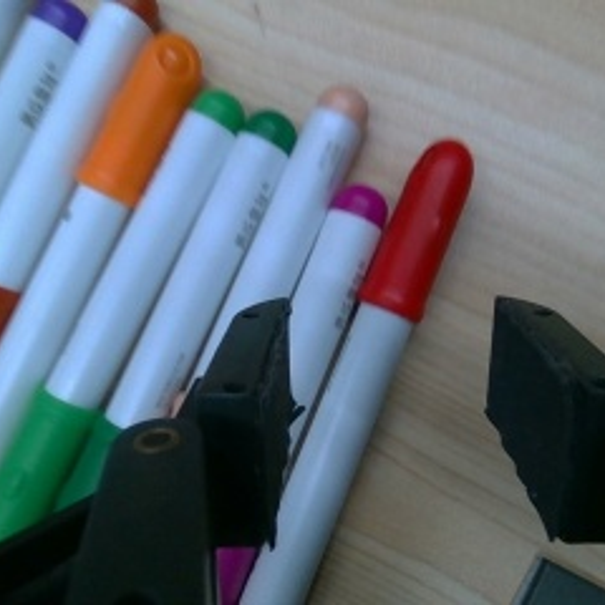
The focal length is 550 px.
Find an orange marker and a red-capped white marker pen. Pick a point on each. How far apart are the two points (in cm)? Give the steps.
Orange marker: at (162, 86), depth ≈ 14.2 cm
Red-capped white marker pen: at (417, 235), depth ≈ 13.5 cm
Offset in the image plane ≈ 7.6 cm
Depth offset = 14.2 - 13.5 = 0.7 cm
Total distance = √(offset in the image plane² + depth offset²) = √(7.6² + 0.7²) = 7.6 cm
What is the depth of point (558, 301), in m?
0.147
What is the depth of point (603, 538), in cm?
7.6
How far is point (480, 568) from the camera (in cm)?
14.2
